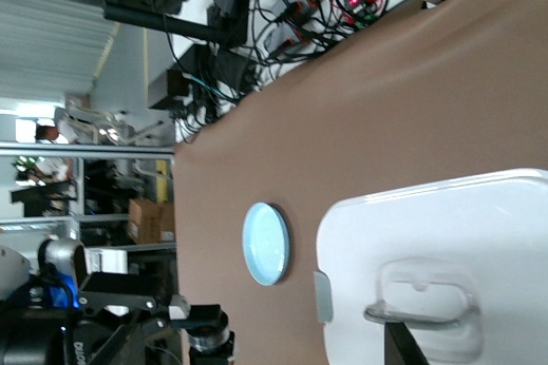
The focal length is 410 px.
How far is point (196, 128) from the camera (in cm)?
131.7
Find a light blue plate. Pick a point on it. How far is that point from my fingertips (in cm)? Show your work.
Where the fingertips would meet: pixel (263, 329), depth ≈ 16.4 cm
Light blue plate: pixel (265, 242), depth ≈ 93.3 cm
Forward = object depth - fingertip depth = 93.3 - 16.4 = 76.9 cm
Right of the fingertips ≈ -4.6 cm
Down from the fingertips ≈ 8.0 cm
Total distance = √(forward² + right² + down²) = √(76.9² + (-4.6)² + 8.0²) = 77.5 cm
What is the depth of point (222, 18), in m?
1.072
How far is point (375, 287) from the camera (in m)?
0.452
